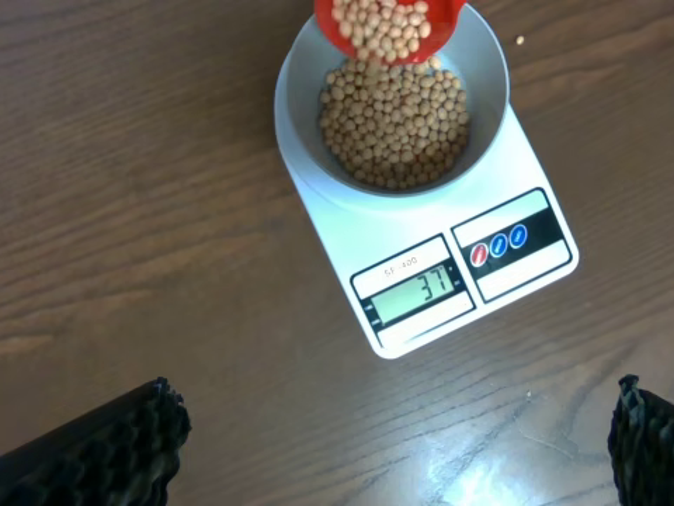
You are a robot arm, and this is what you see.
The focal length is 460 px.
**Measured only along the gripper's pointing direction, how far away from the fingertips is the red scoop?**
15.7 cm

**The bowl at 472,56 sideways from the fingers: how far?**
Right 4.2 cm

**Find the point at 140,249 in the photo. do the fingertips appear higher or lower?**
Lower

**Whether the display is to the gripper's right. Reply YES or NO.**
YES

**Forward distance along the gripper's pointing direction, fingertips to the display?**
18.7 cm

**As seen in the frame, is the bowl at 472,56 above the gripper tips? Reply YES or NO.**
YES

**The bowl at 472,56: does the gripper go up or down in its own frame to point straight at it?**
Up

